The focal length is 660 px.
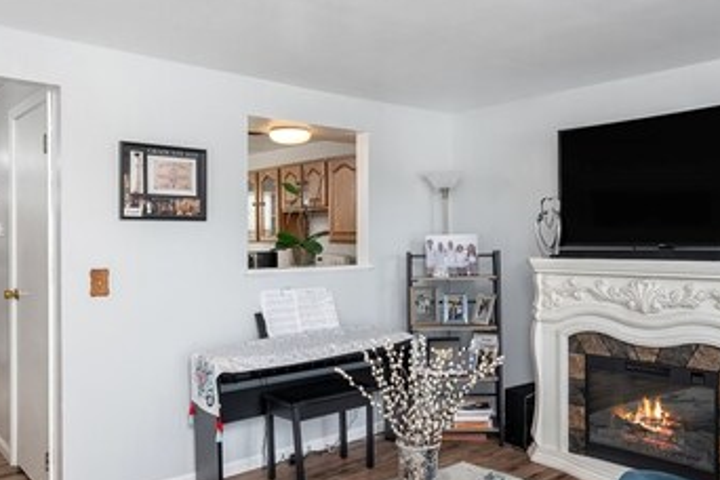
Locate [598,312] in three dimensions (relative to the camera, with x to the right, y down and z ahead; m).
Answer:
(1.41, 0.43, 3.81)

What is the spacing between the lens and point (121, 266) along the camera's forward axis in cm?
365

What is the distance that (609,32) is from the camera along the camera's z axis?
3157 millimetres

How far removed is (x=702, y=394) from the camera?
3.40m

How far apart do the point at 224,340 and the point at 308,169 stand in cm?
331

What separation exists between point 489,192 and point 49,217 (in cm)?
298

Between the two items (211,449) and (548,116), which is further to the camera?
(548,116)

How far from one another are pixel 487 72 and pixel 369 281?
1709mm

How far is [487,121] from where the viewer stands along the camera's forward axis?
501 centimetres

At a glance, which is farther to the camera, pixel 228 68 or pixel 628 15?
pixel 228 68

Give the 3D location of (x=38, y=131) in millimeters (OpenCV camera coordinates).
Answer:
(-1746, -597, 3758)

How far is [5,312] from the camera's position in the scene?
14.3 feet

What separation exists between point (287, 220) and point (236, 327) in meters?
3.58

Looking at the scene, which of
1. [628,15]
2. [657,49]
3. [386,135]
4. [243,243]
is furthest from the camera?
[386,135]

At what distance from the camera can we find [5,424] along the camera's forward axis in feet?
14.7

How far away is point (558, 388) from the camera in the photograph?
4.05m

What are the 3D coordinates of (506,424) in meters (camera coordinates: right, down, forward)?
(1.00, 1.25, 4.43)

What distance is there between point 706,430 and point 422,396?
2.02 metres

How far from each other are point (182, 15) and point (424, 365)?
1.88 m

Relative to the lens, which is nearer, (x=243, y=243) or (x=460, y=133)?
(x=243, y=243)

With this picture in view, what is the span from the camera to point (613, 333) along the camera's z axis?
12.3ft

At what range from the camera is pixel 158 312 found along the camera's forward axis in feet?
12.4

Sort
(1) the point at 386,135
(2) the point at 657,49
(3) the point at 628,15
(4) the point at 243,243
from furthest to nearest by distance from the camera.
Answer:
(1) the point at 386,135
(4) the point at 243,243
(2) the point at 657,49
(3) the point at 628,15
